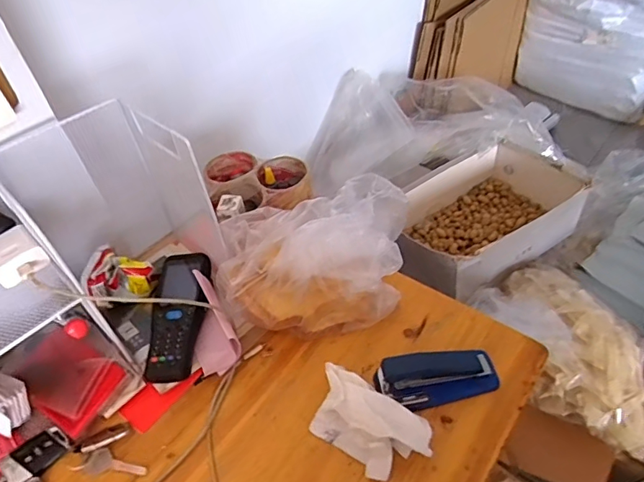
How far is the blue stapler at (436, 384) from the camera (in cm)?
52.5
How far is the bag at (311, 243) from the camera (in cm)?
60.1
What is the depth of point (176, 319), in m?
0.581
